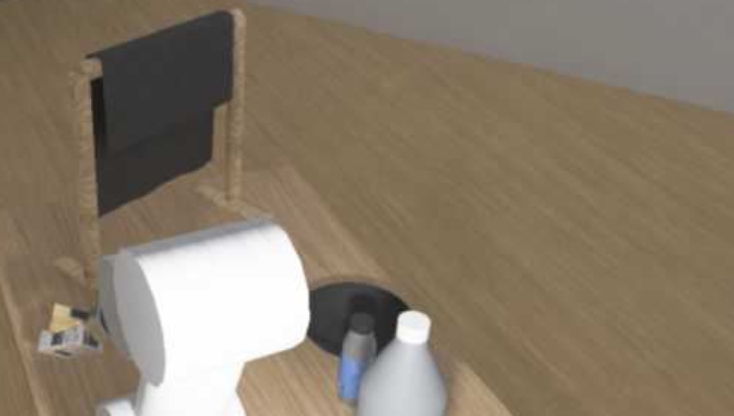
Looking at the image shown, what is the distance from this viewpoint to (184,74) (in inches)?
55.54

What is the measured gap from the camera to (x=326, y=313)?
1401 millimetres

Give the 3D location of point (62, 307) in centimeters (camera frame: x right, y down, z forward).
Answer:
(-34.7, 11.3, 105.2)

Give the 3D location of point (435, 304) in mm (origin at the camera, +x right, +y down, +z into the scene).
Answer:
(205, 290, 2868)

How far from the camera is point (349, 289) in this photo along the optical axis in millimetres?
1422

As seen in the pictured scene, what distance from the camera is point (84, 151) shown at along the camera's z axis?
51.07 inches

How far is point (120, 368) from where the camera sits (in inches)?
49.74

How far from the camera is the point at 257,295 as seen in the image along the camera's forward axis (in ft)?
2.27

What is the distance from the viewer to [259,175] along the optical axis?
1.78m

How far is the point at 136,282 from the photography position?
0.68 metres
